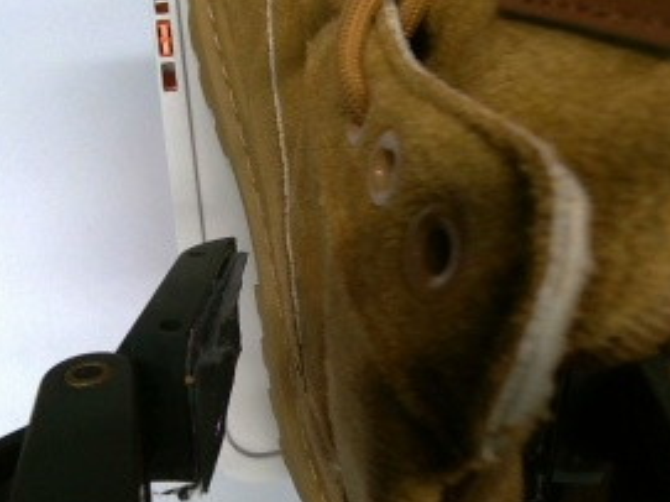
Prompt: Which of these is closer to the viewer: the spot at <50, 288> or the spot at <508, 85>? Answer in a sentence.
Response: In this photo, of the spot at <50, 288> and the spot at <508, 85>, the one closer to the camera is the spot at <508, 85>.

Prompt: Depth comparison between the spot at <169, 416> and the spot at <280, 357>: which is farther? Answer in a sentence.
Response: In this photo, of the spot at <169, 416> and the spot at <280, 357>, the more distant one is the spot at <280, 357>.

Prompt: Tell me the distance from the camera to the spot at <95, 216>. Answer in a sentence.
Response: Measured from the camera, the spot at <95, 216> is 13.2 in away.

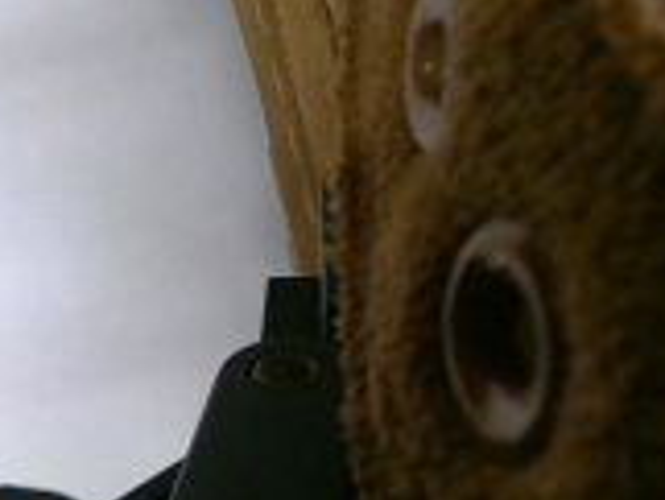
Prompt: Tell me the distance from the camera to the spot at <150, 316>. Answer in a sentence.
Response: Measured from the camera, the spot at <150, 316> is 7.4 in away.

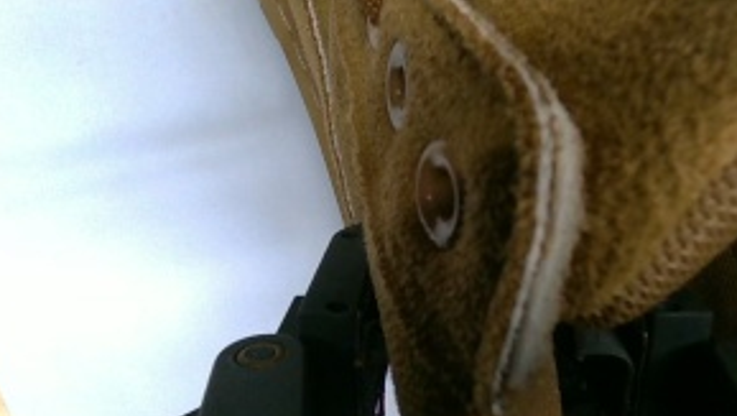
Prompt: Tell me the distance from the camera to the spot at <49, 404>. Answer in a sentence.
Response: Measured from the camera, the spot at <49, 404> is 7.6 in away.

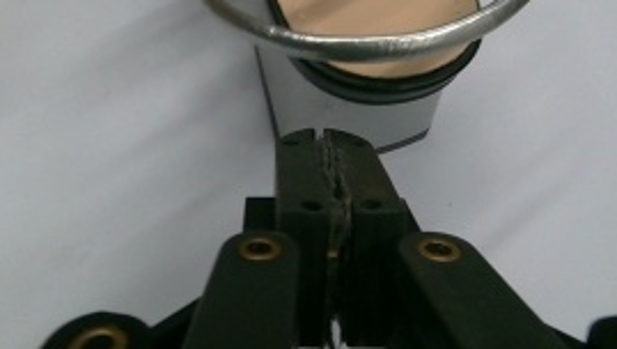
Prompt: Tell me the distance from the camera to the spot at <26, 288>. Answer in a sentence.
Response: Measured from the camera, the spot at <26, 288> is 5.3 in away.

